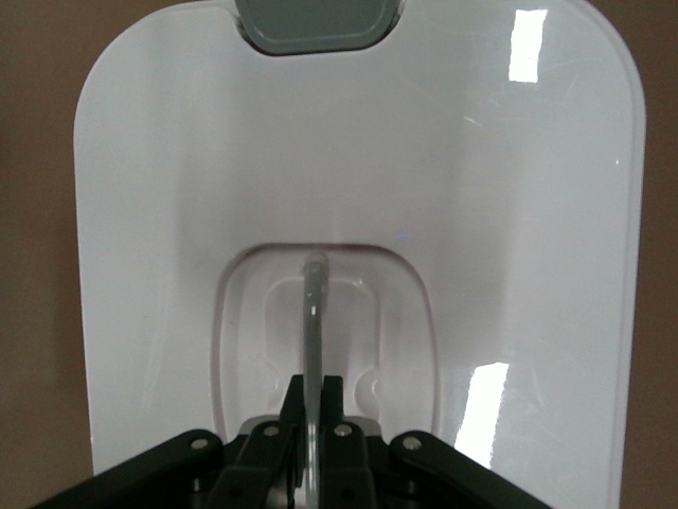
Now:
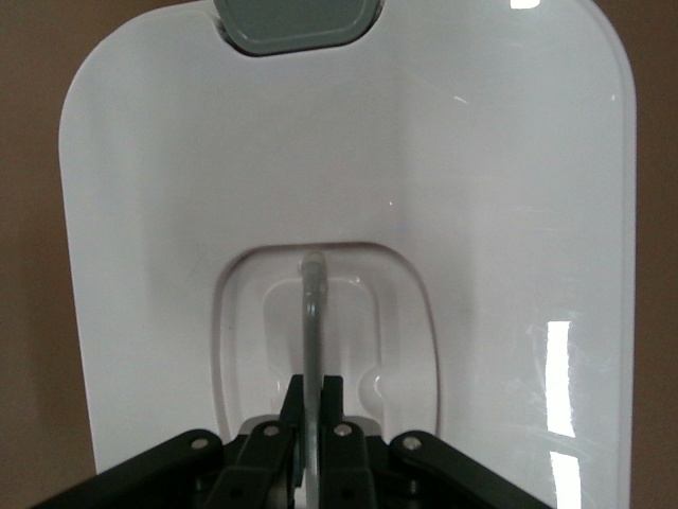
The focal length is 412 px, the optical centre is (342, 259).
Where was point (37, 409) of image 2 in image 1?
[55, 375]
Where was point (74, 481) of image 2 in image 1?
[80, 440]
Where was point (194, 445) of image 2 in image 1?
on the gripper
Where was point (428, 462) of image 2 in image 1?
on the gripper
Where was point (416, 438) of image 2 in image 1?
on the gripper
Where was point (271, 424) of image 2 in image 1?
on the gripper
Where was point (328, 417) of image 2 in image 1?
on the gripper
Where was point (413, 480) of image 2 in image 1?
on the gripper
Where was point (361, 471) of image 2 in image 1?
on the gripper
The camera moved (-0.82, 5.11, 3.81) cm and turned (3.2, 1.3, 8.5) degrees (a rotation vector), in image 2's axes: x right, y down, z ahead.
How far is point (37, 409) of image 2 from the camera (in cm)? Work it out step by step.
Same point in image 1: (55, 375)
Lens distortion: small
Without the rotation = (55, 375) rotated by (-3.2, -1.3, -8.5) degrees = (58, 446)
Parallax in y = 446 - 409 = 37 px
Pixels from centre = 446 - 259 = 187 px
Depth = (focal length · move down - pixels from centre · move ahead) / parallax = (412 · 5.11 - 187 · 3.81) / 37 = (2105.32 - 712.47) / 37 = 1392.85 / 37 = 37.6 cm
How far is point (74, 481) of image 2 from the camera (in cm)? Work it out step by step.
Same point in image 1: (80, 440)
Lens distortion: small
Without the rotation = (80, 440) rotated by (-3.2, -1.3, -8.5) degrees = (92, 511)
Parallax in y = 511 - 481 = 30 px
Pixels from centre = 511 - 259 = 252 px
Depth = (focal length · move down - pixels from centre · move ahead) / parallax = (412 · 5.11 - 252 · 3.81) / 30 = (2105.32 - 960.12) / 30 = 1145.2 / 30 = 38.2 cm
